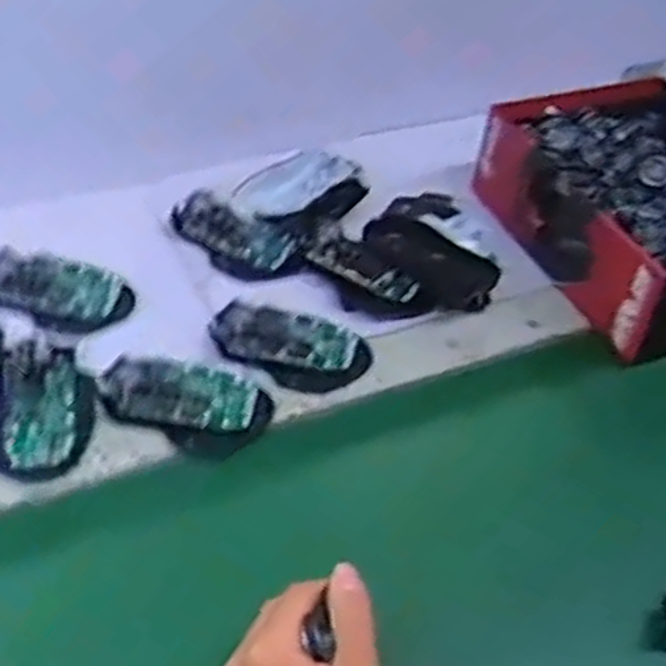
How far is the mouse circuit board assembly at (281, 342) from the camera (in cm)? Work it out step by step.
Endpoints: (208, 325), (369, 368)
Actual size ≈ 12.0 cm
Size in pixels = √((369 − 208)² + (368 − 325)²) = 167 px
Focal length ≈ 990 px
Depth = focal length × actual size ÷ size in pixels = 990 × 12.0 ÷ 167 = 71.1 cm
